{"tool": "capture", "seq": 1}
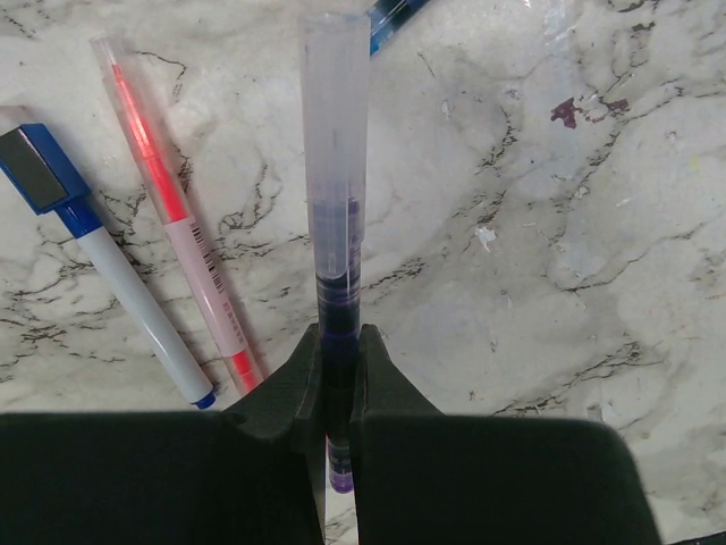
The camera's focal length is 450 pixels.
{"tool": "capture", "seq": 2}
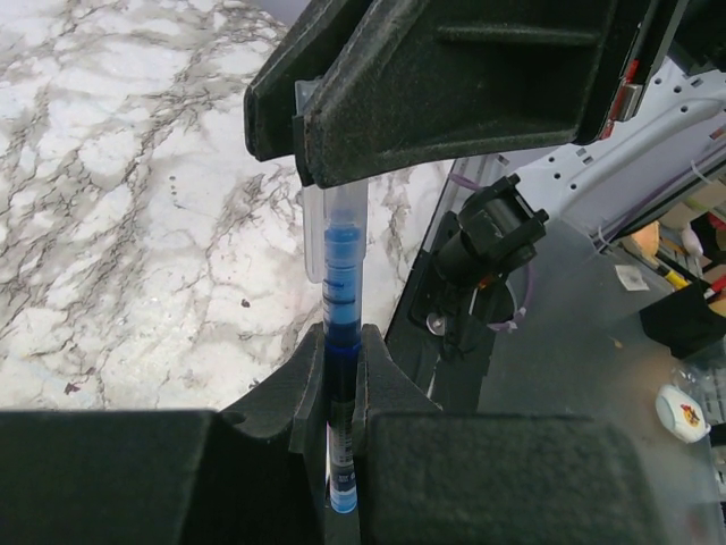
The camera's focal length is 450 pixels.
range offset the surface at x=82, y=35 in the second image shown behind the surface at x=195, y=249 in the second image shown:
7 cm
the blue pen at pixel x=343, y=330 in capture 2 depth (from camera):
11 cm
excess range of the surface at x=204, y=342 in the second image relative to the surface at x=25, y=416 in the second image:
35 cm
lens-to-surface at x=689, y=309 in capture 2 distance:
65 cm
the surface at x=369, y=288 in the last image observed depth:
50 cm
